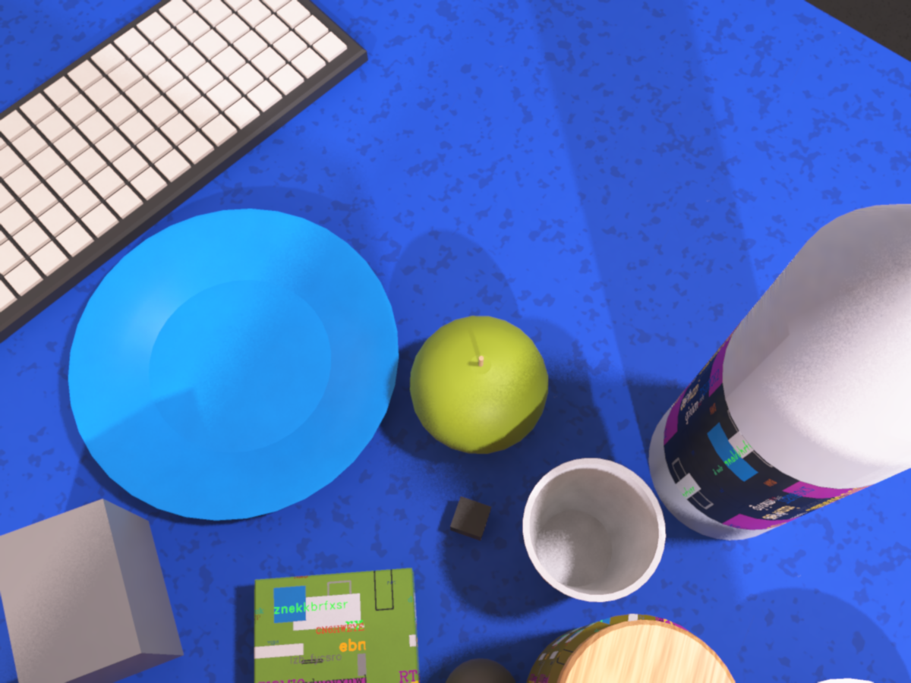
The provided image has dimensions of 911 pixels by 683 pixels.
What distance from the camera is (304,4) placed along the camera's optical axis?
2.044 feet

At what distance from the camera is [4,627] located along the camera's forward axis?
49.6 cm

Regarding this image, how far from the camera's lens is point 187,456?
20.52 inches

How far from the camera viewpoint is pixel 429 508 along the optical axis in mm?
519

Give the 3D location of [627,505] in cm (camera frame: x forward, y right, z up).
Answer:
(46.9, 8.9, -8.5)

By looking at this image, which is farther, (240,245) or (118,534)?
(240,245)

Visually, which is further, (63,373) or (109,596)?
(63,373)

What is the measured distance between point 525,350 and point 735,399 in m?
0.141

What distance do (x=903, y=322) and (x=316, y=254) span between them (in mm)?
364

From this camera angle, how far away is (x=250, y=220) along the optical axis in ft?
1.843

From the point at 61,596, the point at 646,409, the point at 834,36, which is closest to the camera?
the point at 61,596

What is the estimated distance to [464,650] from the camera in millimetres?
492

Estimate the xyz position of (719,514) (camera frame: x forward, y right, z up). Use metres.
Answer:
(0.463, 0.135, -0.089)

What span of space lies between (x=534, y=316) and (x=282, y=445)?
0.171m

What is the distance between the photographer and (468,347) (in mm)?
478

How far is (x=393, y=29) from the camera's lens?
0.633 meters

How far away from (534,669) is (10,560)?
265mm
